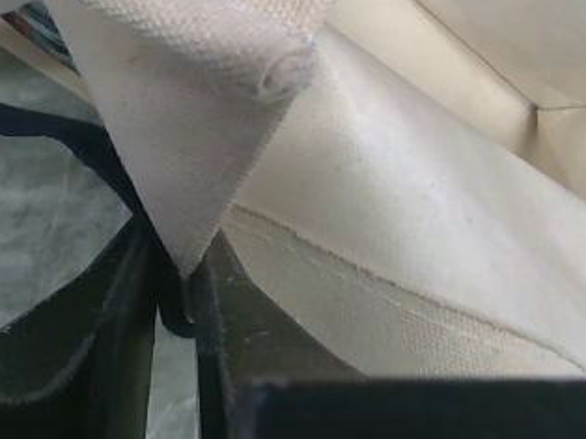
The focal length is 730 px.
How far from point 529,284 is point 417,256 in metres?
0.031

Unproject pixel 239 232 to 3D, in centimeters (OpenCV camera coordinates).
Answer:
(-1.1, 0.2, 14.7)

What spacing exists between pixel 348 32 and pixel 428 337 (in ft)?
0.801

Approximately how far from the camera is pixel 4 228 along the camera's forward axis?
28.9 centimetres

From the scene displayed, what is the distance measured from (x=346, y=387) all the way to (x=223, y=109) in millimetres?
62

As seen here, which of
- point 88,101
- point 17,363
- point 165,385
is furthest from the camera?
point 165,385

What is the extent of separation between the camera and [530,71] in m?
0.387

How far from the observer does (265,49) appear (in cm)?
7.6

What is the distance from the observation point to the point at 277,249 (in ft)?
0.476

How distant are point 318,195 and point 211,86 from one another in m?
0.055

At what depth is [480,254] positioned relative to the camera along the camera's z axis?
0.150 meters

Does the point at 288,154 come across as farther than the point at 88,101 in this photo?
No

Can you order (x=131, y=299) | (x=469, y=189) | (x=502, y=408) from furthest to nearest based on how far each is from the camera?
(x=469, y=189) > (x=131, y=299) > (x=502, y=408)

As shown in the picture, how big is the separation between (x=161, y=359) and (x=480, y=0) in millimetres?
228

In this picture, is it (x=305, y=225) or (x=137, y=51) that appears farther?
(x=305, y=225)

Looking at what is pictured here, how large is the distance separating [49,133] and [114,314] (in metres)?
0.214

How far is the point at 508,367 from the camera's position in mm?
143

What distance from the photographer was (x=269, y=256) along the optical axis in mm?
145

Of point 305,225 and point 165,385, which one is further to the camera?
point 165,385

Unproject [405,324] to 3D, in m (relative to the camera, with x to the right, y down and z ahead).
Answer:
(0.021, 0.019, 0.143)

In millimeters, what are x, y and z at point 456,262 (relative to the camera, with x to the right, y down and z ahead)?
(31, 8, 145)

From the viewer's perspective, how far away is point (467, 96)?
402mm

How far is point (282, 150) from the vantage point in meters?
0.139
